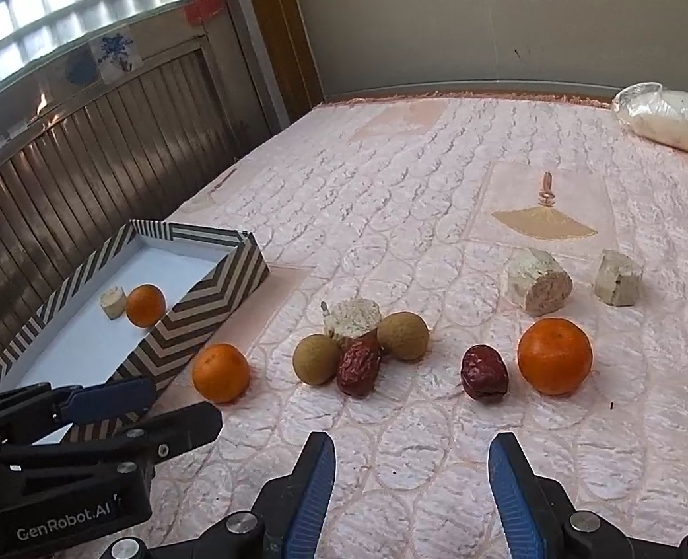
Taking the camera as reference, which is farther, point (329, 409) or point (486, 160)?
point (486, 160)

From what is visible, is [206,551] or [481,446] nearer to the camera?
[206,551]

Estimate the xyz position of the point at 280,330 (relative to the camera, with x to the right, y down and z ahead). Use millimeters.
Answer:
(-39, 30, 244)

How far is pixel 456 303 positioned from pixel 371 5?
70.0 cm

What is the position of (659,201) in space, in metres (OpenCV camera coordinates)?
(0.245, -0.074, 0.249)

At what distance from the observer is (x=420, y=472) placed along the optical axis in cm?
15.2

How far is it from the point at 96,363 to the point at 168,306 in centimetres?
7.8

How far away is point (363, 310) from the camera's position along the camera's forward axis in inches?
8.50

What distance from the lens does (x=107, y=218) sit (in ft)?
1.774

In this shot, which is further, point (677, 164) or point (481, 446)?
point (677, 164)

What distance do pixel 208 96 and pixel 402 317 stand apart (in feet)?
2.125

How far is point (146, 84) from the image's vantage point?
0.551m

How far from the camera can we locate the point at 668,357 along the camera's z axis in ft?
0.496

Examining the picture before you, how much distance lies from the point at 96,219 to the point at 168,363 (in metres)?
0.414

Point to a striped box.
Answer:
[204, 312]

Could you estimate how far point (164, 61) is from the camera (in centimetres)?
55.8

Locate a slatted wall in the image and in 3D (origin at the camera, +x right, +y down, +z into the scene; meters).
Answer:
(93,164), at (-0.375, -0.182, 0.505)

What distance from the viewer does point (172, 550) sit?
2.51 inches

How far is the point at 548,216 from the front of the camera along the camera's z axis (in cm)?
26.6
